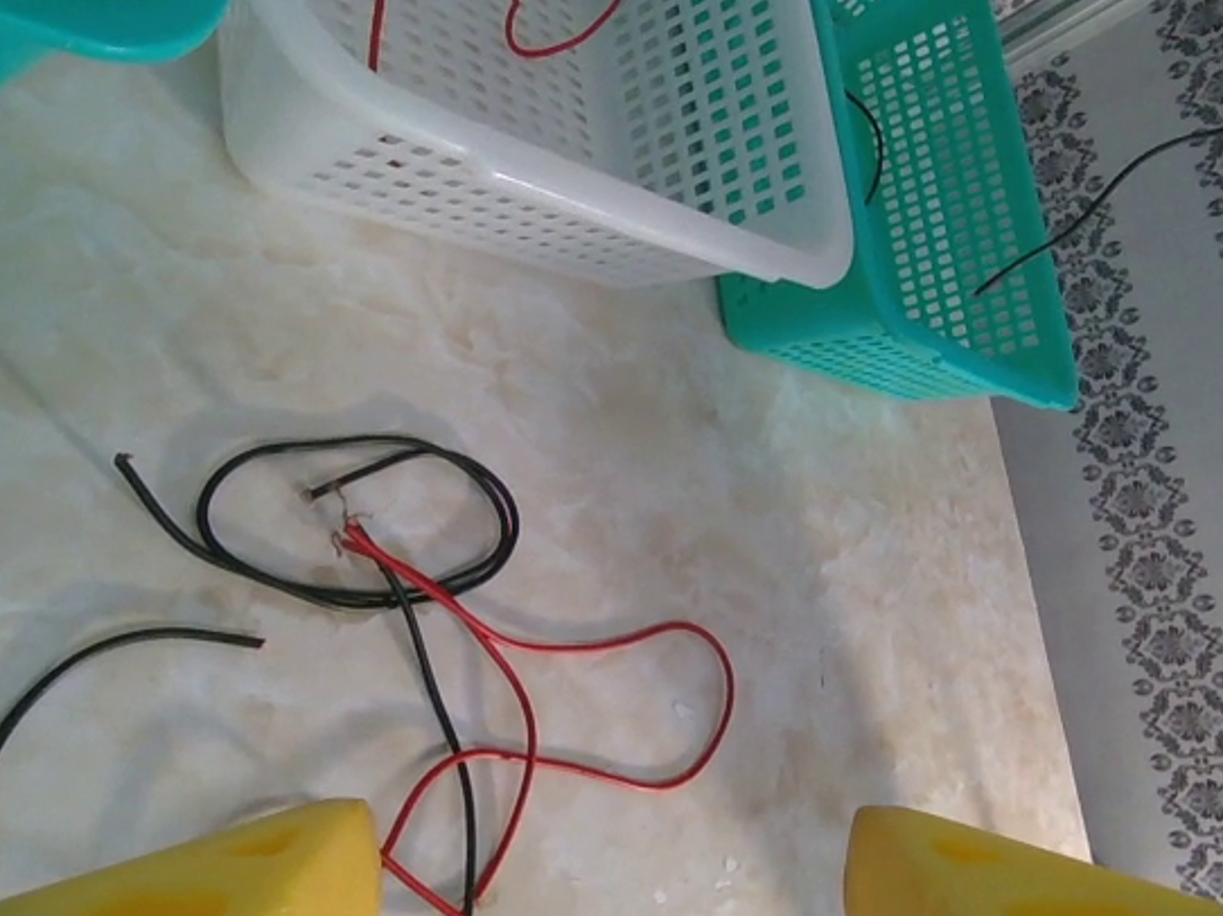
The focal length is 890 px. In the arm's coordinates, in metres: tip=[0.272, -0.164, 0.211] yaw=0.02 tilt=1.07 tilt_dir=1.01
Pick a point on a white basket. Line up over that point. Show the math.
White basket: pixel (657, 154)
Where the gripper would land: (67, 849)
Gap right in the image ≈ 0.179 m
Gap up in the image ≈ 0.315 m
Image right, in the arm's axes = (cos(yaw), sin(yaw)) = (cos(0.02), sin(0.02)) = (1.000, 0.020)
Image up, in the arm's axes = (-sin(yaw), cos(yaw)) = (-0.020, 1.000)
Move = gap right × image right + gap up × image up = 0.179 × (1.000, 0.020) + 0.315 × (-0.020, 1.000) = (0.173, 0.319) m
Target = tip + move = (0.272, -0.164) + (0.173, 0.319) = (0.445, 0.155) m
Length of the move = √(0.173² + 0.319²) = 0.363 m
Lined up before the move (within 0.02 m)? 0.363 ≥ 0.02, so no
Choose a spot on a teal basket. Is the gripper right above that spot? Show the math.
Teal basket: pixel (903, 330)
Where the gripper would land: (67, 849)
Gap right in the image ≈ 0.265 m
Gap up in the image ≈ 0.224 m
Image right, in the arm's axes = (cos(yaw), sin(yaw)) = (cos(0.02), sin(0.02)) = (1.000, 0.020)
Image up, in the arm's axes = (-sin(yaw), cos(yaw)) = (-0.020, 1.000)
Move = gap right × image right + gap up × image up = 0.265 × (1.000, 0.020) + 0.224 × (-0.020, 1.000) = (0.261, 0.229) m
Target = tip + move = (0.272, -0.164) + (0.261, 0.229) = (0.533, 0.065) m
Length of the move = √(0.261² + 0.229²) = 0.347 m
Lined up (within 0.02 m)? 0.347 ≥ 0.02, so no
